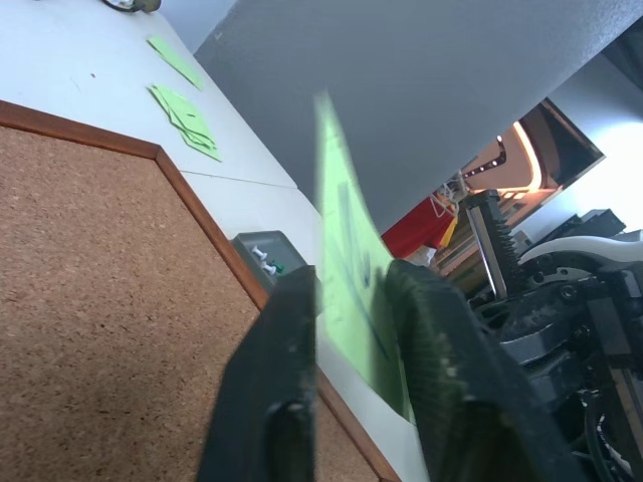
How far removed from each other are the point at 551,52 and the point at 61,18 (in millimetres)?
735

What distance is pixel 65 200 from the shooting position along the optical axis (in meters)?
0.186

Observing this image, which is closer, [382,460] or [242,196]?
[382,460]

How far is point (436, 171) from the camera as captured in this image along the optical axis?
783 millimetres

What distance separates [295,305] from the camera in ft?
0.253

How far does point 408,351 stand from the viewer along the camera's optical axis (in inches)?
2.98

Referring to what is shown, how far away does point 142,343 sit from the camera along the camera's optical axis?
0.537 ft

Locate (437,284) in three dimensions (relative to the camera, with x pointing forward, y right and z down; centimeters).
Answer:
(8.0, 2.3, 0.8)

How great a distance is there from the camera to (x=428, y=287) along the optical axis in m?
0.077

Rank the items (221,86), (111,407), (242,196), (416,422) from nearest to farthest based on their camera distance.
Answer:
(416,422) → (111,407) → (242,196) → (221,86)

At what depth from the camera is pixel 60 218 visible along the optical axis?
176 millimetres

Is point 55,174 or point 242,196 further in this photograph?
point 242,196

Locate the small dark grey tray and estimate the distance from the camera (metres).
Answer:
[248, 242], 0.327 metres

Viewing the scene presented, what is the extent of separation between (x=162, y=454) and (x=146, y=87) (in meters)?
0.376

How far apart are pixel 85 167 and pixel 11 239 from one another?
7.9 cm

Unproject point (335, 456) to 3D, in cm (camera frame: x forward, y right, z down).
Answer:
(21.4, 0.7, 11.6)

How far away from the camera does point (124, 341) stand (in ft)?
0.516

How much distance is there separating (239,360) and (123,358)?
0.108 meters
